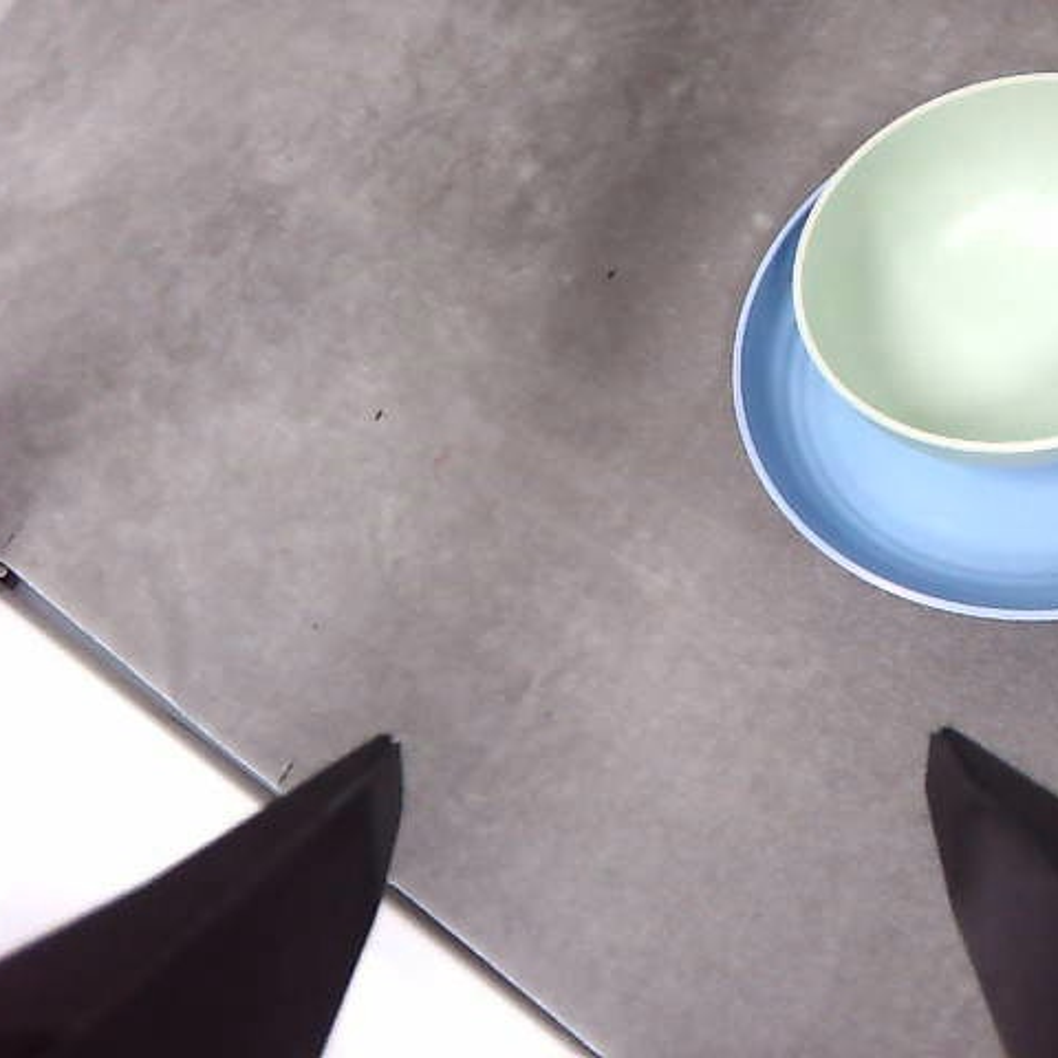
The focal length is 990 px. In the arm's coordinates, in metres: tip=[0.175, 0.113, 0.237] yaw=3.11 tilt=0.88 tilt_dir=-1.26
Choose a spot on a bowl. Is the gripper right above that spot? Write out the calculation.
Bowl: pixel (1026, 263)
Going straight down, the gripper lands at: (920, 909)
Error right in the picture ≈ 0.062 m
Error up in the picture ≈ 0.221 m
Picture right, in the arm's axes = (cos(yaw), sin(yaw)) = (cos(3.11), sin(3.11)) = (-1.000, 0.032)
Picture up, in the arm's axes = (-sin(yaw), cos(yaw)) = (-0.032, -1.000)
Move = error right × picture right + error up × picture up = 0.062 × (-1.000, 0.032) + 0.221 × (-0.032, -1.000) = (-0.069, -0.219) m
Target = tip + move = (0.175, 0.113) + (-0.069, -0.219) = (0.106, -0.106) m
Length of the move = √((-0.069)² + (-0.219)²) = 0.230 m
Lined up (within 0.02 m)? 0.230 ≥ 0.02, so no
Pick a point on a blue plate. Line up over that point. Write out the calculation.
Blue plate: pixel (1043, 554)
Going straight down, the gripper lands at: (920, 909)
Error right in the picture ≈ 0.052 m
Error up in the picture ≈ 0.109 m
Picture right, in the arm's axes = (cos(yaw), sin(yaw)) = (cos(3.11), sin(3.11)) = (-1.000, 0.032)
Picture up, in the arm's axes = (-sin(yaw), cos(yaw)) = (-0.032, -1.000)
Move = error right × picture right + error up × picture up = 0.052 × (-1.000, 0.032) + 0.109 × (-0.032, -1.000) = (-0.055, -0.107) m
Target = tip + move = (0.175, 0.113) + (-0.055, -0.107) = (0.120, 0.006) m
Length of the move = √((-0.055)² + (-0.107)²) = 0.120 m
Lined up to begin with (within 0.02 m)? 0.120 ≥ 0.02, so no
